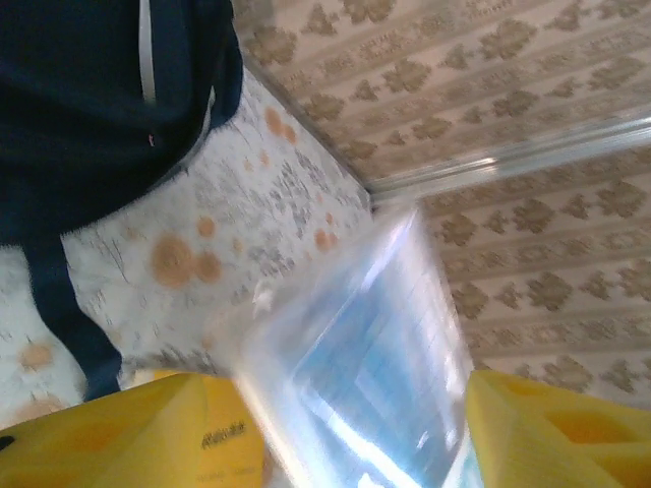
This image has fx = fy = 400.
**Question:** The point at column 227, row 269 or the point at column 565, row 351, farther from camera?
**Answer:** The point at column 565, row 351

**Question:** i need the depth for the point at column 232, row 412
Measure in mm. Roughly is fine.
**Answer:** 340 mm

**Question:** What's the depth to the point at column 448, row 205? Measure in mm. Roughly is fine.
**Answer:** 804 mm

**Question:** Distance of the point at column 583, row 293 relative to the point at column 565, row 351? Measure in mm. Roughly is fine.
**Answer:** 101 mm

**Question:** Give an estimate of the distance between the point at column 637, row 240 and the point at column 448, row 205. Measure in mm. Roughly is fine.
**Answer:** 317 mm

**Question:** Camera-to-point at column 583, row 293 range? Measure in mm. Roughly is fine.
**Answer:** 651 mm

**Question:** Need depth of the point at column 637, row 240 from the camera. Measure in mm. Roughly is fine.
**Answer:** 637 mm

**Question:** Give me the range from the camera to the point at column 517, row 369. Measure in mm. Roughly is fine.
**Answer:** 663 mm

